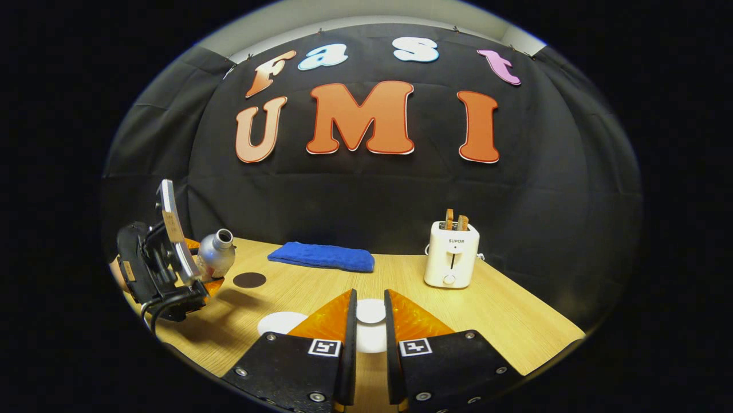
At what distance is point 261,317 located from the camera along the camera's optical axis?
262 mm

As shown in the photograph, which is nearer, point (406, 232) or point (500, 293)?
point (500, 293)

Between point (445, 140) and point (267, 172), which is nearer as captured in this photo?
point (445, 140)

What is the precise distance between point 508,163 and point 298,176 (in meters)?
0.797

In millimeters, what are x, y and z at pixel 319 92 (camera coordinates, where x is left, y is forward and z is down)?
(203, 593, -562)

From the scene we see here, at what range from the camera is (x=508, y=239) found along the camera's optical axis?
543mm

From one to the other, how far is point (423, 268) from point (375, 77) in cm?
82.9

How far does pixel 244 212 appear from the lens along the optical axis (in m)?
0.765

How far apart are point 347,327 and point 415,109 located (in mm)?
688

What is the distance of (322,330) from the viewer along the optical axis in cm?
8.5

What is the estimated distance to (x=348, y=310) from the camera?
0.364 feet

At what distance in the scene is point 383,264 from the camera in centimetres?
61.2

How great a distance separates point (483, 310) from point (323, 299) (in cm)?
36.2

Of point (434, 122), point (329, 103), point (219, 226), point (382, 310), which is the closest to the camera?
point (382, 310)

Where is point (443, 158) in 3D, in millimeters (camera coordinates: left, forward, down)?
(-256, 561, -202)

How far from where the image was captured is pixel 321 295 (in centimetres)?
39.4

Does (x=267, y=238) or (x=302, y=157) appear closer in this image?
(x=302, y=157)

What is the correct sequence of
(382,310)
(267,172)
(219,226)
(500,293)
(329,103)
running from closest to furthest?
(382,310), (500,293), (329,103), (267,172), (219,226)

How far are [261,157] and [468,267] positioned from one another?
2.950 ft

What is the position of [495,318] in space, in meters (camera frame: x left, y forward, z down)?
(-0.258, 0.240, 0.246)

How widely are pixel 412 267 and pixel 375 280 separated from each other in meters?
0.155

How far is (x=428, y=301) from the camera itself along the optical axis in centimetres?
36.2

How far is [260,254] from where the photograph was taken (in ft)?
2.044
